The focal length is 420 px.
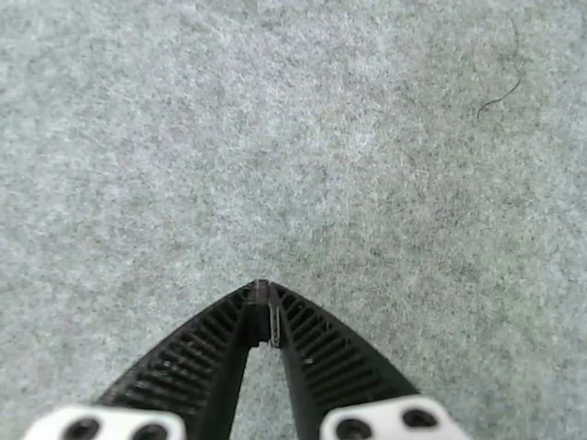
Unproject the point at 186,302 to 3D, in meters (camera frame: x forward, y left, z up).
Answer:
(0.141, 0.033, -0.029)

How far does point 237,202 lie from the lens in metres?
0.15

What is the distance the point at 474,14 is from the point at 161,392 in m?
0.18

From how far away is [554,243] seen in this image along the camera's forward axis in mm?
158

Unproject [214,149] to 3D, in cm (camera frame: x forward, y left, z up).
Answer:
(15.1, 2.5, 2.4)

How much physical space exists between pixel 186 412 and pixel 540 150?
0.16m

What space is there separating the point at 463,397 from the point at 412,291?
0.04 meters

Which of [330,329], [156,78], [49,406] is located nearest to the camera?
[330,329]

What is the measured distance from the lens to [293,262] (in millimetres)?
147

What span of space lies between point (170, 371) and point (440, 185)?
0.12 m

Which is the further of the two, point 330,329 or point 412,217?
point 412,217

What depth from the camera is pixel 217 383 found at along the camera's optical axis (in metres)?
0.09

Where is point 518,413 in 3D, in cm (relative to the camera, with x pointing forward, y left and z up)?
(14.7, -8.3, -7.0)

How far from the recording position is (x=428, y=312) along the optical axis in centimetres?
14.9

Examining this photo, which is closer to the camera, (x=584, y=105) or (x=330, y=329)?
(x=330, y=329)

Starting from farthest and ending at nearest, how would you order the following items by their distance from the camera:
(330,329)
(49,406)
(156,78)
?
(156,78) > (49,406) > (330,329)

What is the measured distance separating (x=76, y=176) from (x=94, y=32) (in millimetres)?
54

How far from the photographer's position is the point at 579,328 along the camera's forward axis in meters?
0.15

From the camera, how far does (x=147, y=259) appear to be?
0.467 feet

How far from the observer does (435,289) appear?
15.1 cm

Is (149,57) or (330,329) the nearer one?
(330,329)

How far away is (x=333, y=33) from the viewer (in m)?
0.16

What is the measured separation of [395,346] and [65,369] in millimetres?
110
